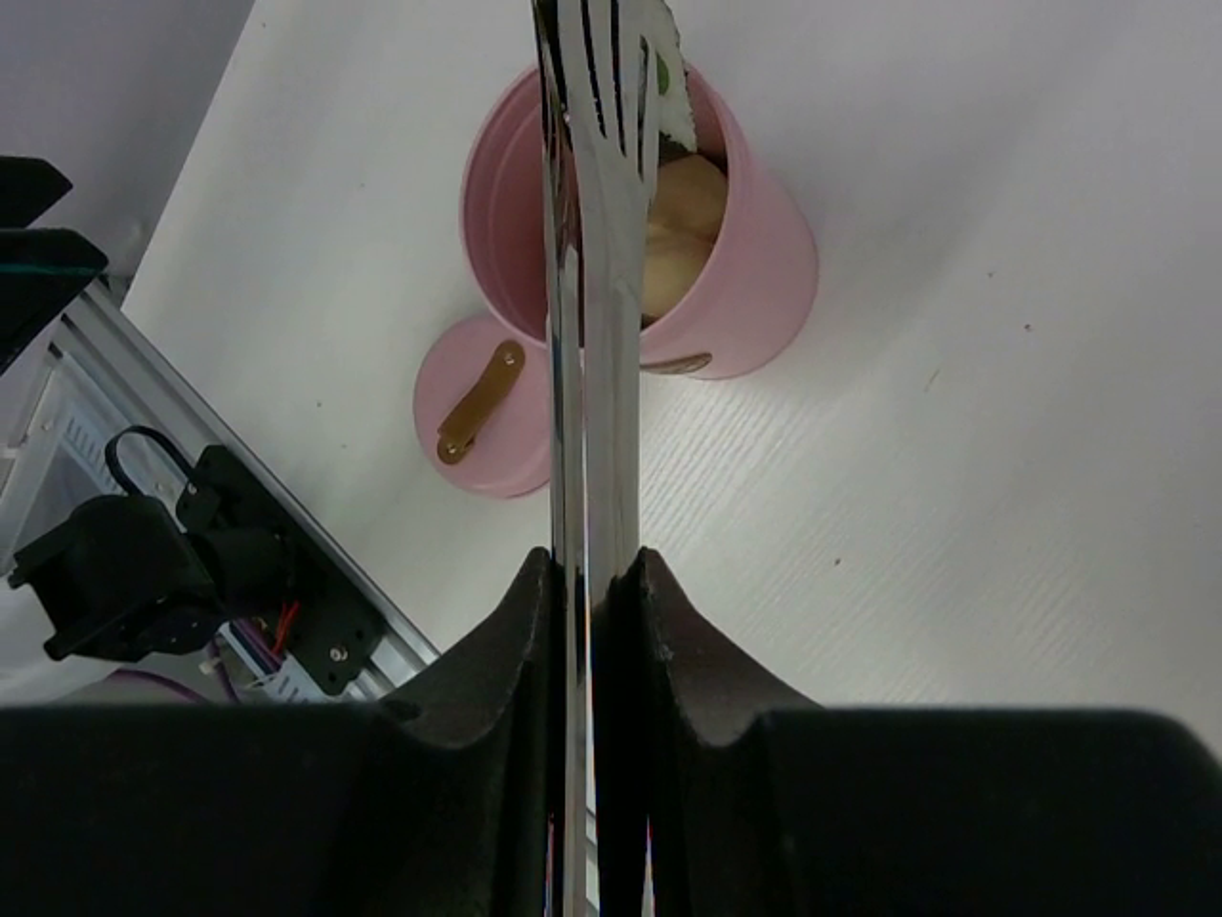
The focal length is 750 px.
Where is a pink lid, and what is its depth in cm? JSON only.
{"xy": [482, 383], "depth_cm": 41.5}
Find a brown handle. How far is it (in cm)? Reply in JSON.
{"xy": [464, 421], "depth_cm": 41.3}
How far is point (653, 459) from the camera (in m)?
0.405
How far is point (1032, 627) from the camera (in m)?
0.332
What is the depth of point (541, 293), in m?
0.295
